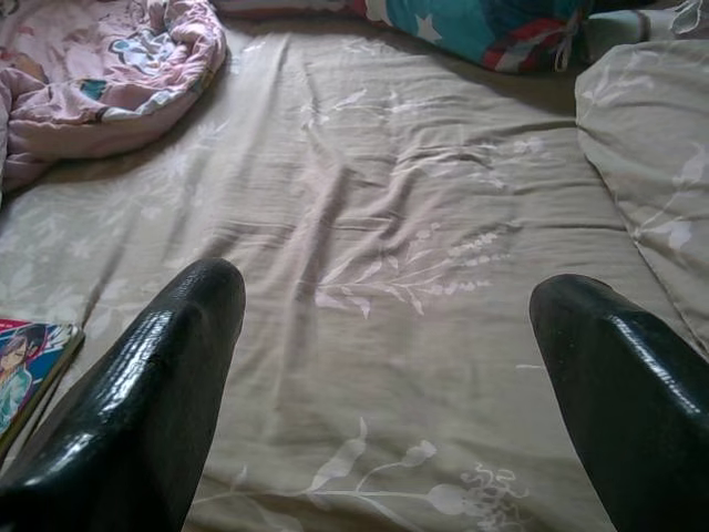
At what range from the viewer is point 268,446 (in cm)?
37.3

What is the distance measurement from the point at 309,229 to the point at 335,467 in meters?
0.282

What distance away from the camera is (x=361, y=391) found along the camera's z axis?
0.397 meters

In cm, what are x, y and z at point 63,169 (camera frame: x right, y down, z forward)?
(-45.5, -15.2, 68.6)

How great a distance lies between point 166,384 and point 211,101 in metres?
0.813

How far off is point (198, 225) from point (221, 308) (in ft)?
1.702

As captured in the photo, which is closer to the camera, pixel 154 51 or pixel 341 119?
pixel 341 119

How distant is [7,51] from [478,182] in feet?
3.329

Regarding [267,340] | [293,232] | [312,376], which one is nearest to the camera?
[312,376]

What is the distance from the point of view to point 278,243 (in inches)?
21.23

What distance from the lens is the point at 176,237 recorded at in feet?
1.835

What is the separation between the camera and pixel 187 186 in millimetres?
630

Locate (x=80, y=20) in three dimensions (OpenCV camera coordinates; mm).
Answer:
(-641, -570, 1023)

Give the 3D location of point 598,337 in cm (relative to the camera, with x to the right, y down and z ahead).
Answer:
(4.1, 1.2, 7.6)

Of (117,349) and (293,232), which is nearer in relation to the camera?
(117,349)

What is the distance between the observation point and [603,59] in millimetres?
595

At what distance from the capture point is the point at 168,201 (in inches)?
24.06

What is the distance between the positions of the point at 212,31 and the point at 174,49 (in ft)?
0.323

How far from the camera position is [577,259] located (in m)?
0.481

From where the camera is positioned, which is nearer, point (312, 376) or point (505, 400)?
point (505, 400)

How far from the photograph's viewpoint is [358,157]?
640 mm

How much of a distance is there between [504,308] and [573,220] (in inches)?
6.37

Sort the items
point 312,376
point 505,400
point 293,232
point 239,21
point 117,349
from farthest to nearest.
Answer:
point 239,21 → point 293,232 → point 312,376 → point 505,400 → point 117,349
